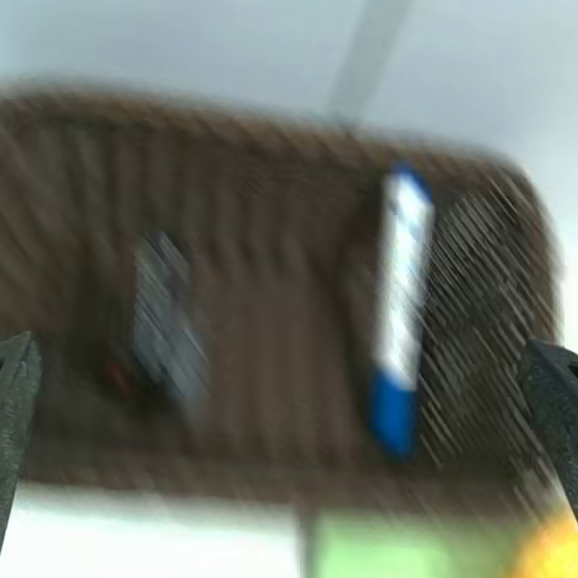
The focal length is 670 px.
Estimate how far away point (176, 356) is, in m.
0.392
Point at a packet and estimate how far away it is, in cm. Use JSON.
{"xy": [166, 326], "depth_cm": 39.7}
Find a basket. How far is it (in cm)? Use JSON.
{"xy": [503, 260], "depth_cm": 35.2}
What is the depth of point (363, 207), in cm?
38.4
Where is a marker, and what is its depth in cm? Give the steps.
Location: (402, 301)
Opposite edges: (392, 454), (411, 168)
Size in pixels = sqrt((411 - 392)^2 + (454 - 168)^2) = 287 px
Real size ≈ 16.0 cm
Depth = focal length * real size / size in pixels = 670 * 16.0 / 287 = 37.4 cm
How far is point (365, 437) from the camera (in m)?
0.394
